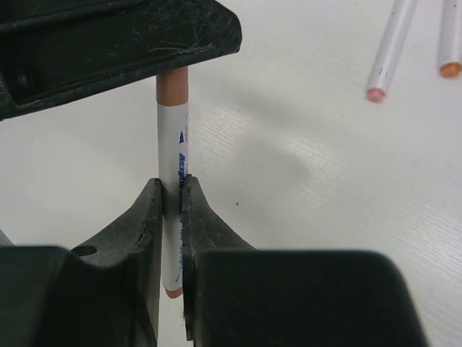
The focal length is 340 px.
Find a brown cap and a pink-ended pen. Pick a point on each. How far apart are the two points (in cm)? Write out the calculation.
Brown cap: at (172, 83), depth ≈ 12.4 cm
Pink-ended pen: at (405, 5), depth ≈ 26.3 cm
Difference across the image ≈ 19.4 cm
Depth difference = 26.3 - 12.4 = 13.9 cm
Total distance = √(difference across the image² + depth difference²) = √(19.4² + 13.9²) = 23.9 cm
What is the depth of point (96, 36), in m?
0.106
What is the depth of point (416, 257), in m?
0.229
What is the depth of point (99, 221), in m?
0.339
